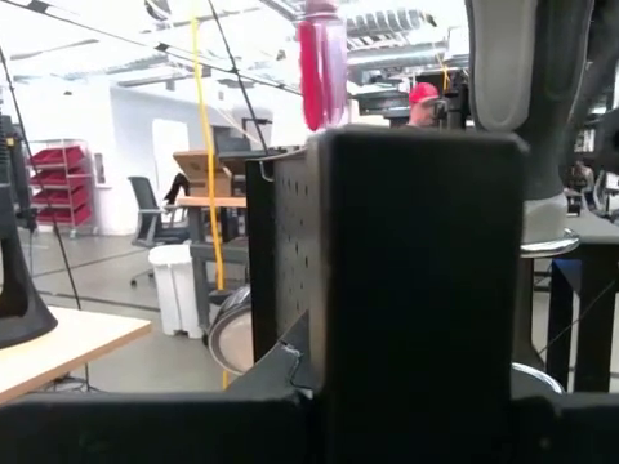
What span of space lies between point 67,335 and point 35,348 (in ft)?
0.212

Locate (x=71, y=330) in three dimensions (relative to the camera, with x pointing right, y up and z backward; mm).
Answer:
(-525, -218, -942)

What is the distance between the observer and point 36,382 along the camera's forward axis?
29.91 inches

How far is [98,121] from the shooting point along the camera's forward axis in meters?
4.242

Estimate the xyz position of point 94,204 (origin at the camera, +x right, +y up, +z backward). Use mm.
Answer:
(-2162, 279, -4306)

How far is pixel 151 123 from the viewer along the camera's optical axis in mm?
4278

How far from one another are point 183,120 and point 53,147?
1289 millimetres

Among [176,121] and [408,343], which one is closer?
[408,343]

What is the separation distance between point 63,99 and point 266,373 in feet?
16.375

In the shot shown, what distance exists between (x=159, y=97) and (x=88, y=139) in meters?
0.821

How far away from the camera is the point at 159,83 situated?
423.5 centimetres

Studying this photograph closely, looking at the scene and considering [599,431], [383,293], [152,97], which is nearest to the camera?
[599,431]

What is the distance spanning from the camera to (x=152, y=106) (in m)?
4.259

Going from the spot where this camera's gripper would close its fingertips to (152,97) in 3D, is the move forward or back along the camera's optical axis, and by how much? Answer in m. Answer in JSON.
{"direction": "forward", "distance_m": 4.141}

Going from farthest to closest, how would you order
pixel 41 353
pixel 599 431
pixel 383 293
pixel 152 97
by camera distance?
pixel 152 97 > pixel 41 353 > pixel 383 293 > pixel 599 431

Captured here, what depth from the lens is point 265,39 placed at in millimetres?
4052

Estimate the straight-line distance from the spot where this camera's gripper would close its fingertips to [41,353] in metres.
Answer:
0.942

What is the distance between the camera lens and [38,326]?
0.926 metres

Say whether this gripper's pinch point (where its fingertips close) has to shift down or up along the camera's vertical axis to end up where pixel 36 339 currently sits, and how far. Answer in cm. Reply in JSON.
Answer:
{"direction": "down", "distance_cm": 20.9}

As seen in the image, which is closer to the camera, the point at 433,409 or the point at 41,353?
the point at 433,409

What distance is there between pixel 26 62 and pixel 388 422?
5.214m

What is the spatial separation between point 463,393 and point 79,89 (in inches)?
194.88

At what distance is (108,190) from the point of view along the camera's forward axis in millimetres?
4292

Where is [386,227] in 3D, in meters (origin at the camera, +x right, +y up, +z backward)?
(0.010, 0.001, -0.054)

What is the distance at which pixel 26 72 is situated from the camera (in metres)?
4.177

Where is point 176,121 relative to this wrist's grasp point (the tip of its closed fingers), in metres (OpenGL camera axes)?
(-1.361, 1.136, -4.188)

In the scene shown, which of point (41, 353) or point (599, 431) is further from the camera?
point (41, 353)
